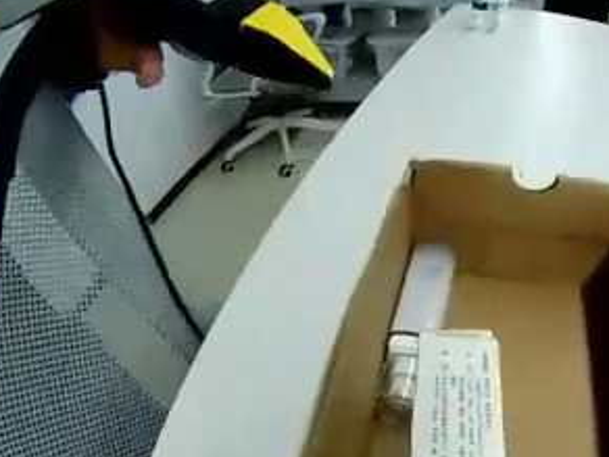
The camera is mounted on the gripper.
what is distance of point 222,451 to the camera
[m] 0.225 meters
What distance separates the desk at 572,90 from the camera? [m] 0.575 meters
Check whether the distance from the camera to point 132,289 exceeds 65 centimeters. no
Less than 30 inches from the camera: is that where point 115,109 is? no
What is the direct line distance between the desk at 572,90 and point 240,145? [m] 1.697 meters
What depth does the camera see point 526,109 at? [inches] 20.4 inches
